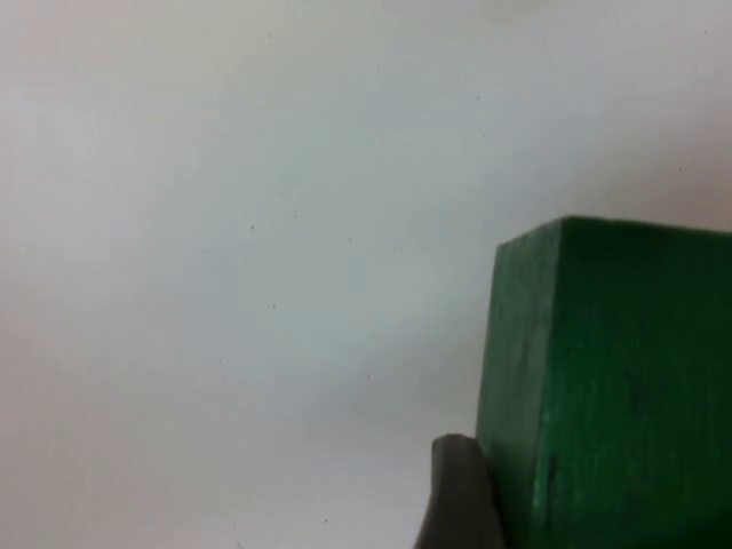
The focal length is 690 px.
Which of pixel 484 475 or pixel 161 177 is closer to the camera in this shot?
pixel 484 475

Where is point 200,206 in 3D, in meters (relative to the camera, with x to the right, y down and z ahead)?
(-0.075, -0.040, 0.318)

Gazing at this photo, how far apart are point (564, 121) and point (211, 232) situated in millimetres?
174

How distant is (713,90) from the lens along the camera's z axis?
0.340m

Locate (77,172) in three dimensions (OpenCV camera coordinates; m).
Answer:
(-0.131, -0.056, 0.320)

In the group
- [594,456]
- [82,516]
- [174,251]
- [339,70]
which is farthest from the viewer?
[339,70]

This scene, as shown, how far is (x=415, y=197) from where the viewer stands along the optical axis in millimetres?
323

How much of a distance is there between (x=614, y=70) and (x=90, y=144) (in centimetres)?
25.0

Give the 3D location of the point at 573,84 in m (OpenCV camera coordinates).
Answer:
(0.101, -0.101, 0.338)

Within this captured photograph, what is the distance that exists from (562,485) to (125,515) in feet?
0.821

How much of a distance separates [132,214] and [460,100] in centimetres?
16.2

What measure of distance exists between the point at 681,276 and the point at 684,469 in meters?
0.022

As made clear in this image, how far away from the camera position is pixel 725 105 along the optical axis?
0.338 m

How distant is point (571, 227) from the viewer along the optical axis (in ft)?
0.279

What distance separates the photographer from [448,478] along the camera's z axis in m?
0.097

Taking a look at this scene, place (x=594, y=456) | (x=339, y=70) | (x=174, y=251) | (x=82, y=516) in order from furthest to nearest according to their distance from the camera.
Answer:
1. (x=339, y=70)
2. (x=174, y=251)
3. (x=82, y=516)
4. (x=594, y=456)

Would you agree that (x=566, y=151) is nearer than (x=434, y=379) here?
No

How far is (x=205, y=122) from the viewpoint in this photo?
1.071 ft

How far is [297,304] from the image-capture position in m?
0.310

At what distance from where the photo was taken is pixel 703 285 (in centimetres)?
8.3

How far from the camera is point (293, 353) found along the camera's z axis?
1.004 ft

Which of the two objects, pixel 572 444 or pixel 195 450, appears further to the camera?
pixel 195 450

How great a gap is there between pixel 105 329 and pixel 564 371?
260 millimetres
